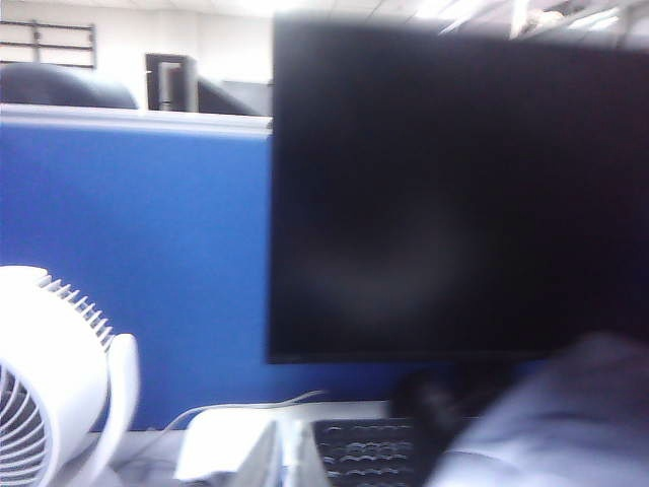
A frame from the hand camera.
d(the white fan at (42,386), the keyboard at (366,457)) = 37.0 cm
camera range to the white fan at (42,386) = 37.9 cm
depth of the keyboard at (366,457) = 57.2 cm
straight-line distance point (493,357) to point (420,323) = 11.3 cm
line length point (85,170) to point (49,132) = 5.6 cm
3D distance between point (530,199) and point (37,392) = 50.8 cm
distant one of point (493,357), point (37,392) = Point (493,357)
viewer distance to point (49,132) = 53.5 cm
